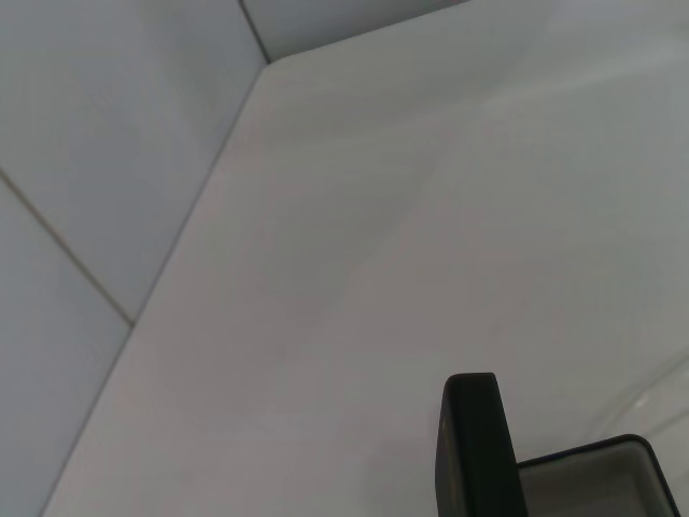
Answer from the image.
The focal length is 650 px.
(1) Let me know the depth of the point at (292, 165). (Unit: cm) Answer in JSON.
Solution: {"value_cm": 56.5}
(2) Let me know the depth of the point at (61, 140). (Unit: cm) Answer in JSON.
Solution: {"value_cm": 44.3}
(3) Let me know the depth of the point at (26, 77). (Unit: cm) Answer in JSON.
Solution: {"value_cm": 42.1}
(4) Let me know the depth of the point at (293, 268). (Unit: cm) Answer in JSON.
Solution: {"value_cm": 46.4}
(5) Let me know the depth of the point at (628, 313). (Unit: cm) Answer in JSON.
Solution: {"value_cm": 33.4}
